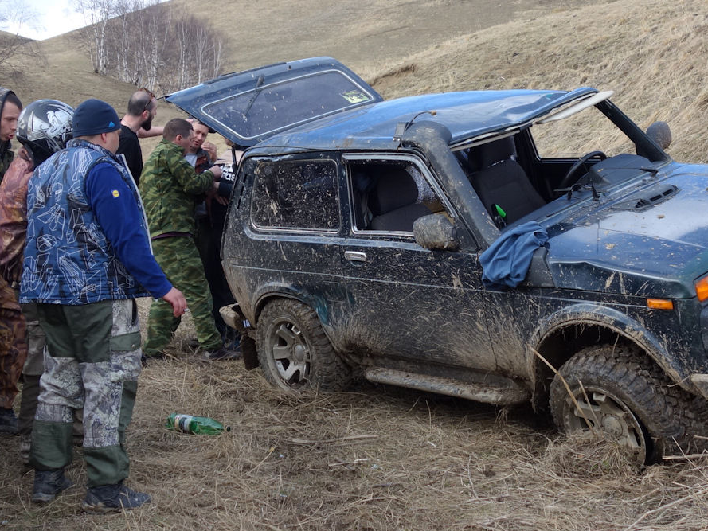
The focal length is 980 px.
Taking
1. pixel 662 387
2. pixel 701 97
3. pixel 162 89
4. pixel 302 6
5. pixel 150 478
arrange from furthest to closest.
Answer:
pixel 302 6
pixel 162 89
pixel 701 97
pixel 150 478
pixel 662 387

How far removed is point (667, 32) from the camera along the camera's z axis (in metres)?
16.4

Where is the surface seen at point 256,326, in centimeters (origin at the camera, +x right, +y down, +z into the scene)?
(-62, 38, 634)

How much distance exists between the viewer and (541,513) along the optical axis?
14.0ft

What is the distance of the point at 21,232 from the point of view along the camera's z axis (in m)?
5.41

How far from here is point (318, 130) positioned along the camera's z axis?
5.87 meters

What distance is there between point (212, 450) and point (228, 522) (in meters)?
0.99

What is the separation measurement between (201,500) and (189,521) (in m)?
0.27

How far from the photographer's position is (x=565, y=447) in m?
4.63

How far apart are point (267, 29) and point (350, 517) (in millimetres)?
67117

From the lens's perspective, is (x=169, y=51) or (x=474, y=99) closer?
(x=474, y=99)

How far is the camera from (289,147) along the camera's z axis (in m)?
5.81

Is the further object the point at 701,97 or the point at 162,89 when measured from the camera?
the point at 162,89

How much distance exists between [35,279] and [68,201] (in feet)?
1.31

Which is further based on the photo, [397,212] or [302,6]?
[302,6]

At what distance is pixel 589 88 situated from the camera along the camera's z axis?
5432mm

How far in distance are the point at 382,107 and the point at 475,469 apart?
7.86 ft

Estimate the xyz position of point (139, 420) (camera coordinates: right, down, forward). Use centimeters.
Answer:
(-128, 93, 605)

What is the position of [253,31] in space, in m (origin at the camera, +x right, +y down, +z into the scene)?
(-7.02, -16.56, 69.07)

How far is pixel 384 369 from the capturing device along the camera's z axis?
18.3 feet

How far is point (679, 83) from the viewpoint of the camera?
13207mm

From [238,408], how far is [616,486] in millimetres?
2704

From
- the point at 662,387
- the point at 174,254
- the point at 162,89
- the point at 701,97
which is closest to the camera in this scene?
the point at 662,387
